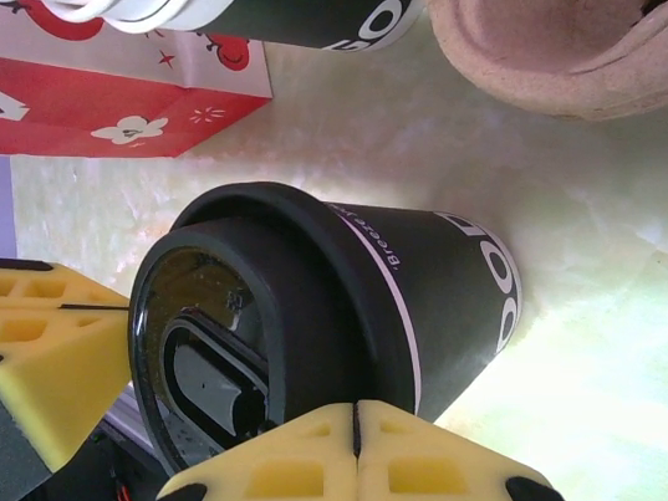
<question>The spot at pixel x=230, y=404 is how far from the camera, in inches?</question>
<answer>4.2 inches.</answer>
<question>The spot at pixel x=538, y=208 is how far from the camera, in inches?</question>
<answer>6.9 inches.</answer>
<question>The spot at pixel x=280, y=249 is how far from the camera, in inches?</question>
<answer>4.1 inches.</answer>
<question>The spot at pixel x=618, y=245 is how far from the camera, in inches?</question>
<answer>6.3 inches.</answer>
